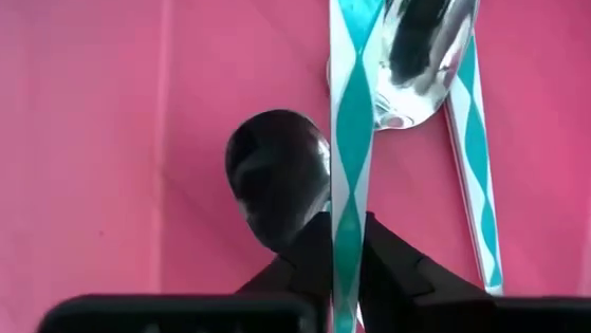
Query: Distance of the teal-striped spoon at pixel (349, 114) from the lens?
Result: 7.3 centimeters, roughly.
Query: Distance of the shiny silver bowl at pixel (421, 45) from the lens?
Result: 10.1 centimeters, roughly.
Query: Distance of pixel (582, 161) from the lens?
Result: 12.8 centimeters, roughly.
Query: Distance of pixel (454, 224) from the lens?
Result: 12.3 centimeters, roughly.
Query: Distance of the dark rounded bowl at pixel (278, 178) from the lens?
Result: 10.5 centimeters, roughly.
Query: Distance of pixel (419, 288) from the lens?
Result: 6.1 centimeters, roughly.
